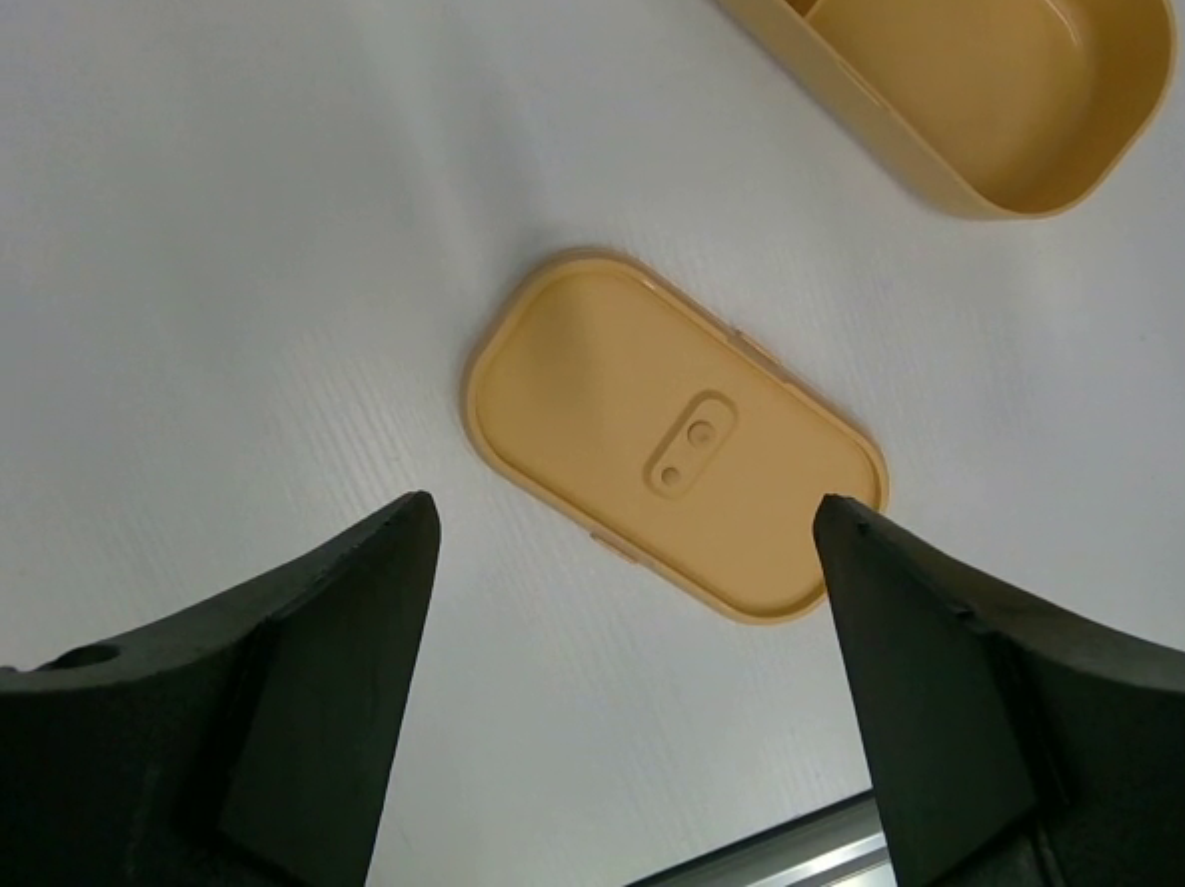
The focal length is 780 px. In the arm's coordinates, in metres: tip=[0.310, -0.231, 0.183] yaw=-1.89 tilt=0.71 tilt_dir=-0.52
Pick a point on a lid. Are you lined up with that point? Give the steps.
Lid: pixel (676, 438)
Spot straight below the gripper: (567, 393)
Gap right in the image ≈ 0.044 m
Gap up in the image ≈ -0.019 m
Image right, in the arm's axes = (cos(yaw), sin(yaw)) = (cos(-1.89), sin(-1.89)) = (-0.314, -0.949)
Image up, in the arm's axes = (-sin(yaw), cos(yaw)) = (0.949, -0.314)
Move = gap right × image right + gap up × image up = 0.044 × (-0.314, -0.949) + (-0.019) × (0.949, -0.314) = (-0.032, -0.036) m
New position = tip + move = (0.310, -0.231) + (-0.032, -0.036) = (0.278, -0.267) m
Length of the move = √((-0.032)² + (-0.036)²) = 0.048 m
Lined up (within 0.02 m)? 0.048 ≥ 0.02, so no
